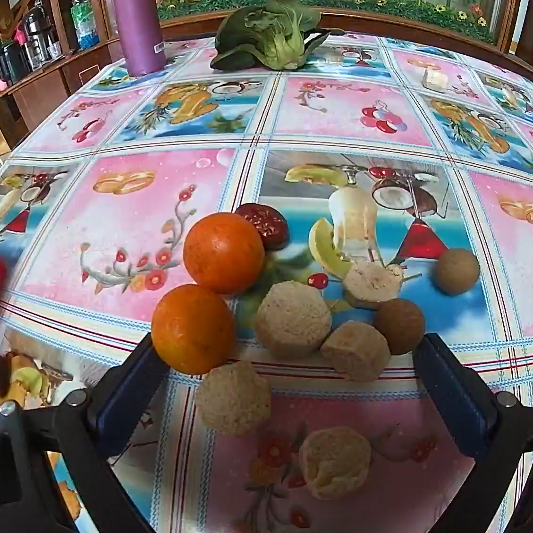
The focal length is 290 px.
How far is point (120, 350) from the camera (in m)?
0.109
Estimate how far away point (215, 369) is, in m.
0.090
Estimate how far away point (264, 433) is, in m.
0.092
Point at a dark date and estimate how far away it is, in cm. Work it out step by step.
Position in the image: (269, 222)
Endpoints: (249, 203), (284, 245)
Span in the image = sqrt((284 - 249)**2 + (245 - 203)**2) = 55 px
True span ~ 2.7 cm
Depth = focal length * true span / span in the image = 290 * 2.7 / 55 = 14.2 cm
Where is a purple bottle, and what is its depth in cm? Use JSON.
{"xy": [135, 45], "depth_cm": 28.3}
